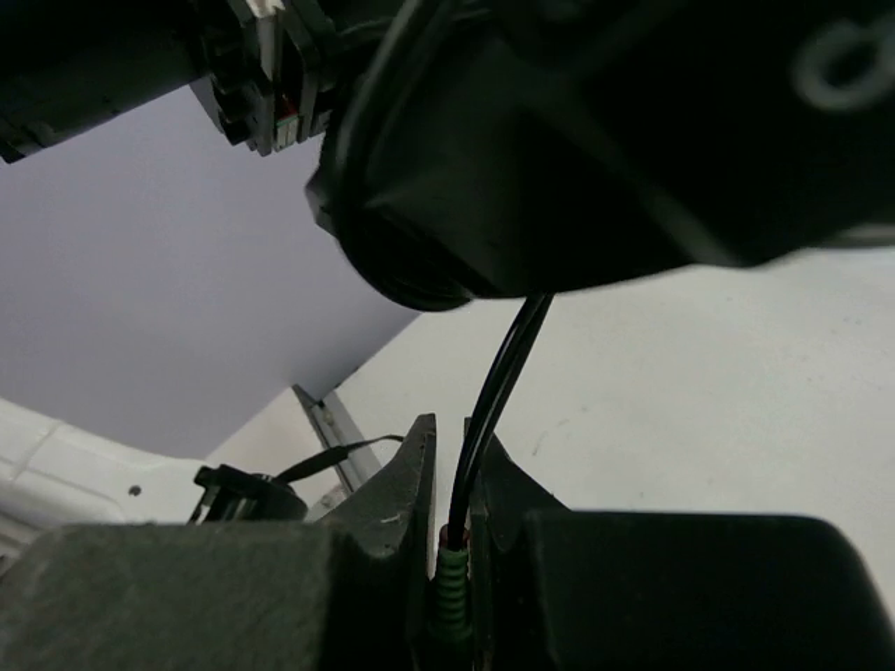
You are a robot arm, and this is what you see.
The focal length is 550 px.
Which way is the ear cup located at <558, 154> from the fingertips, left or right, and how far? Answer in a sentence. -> The TCP must translate sideways to align with the ear cup located at <558, 154>, by 1.4 cm right.
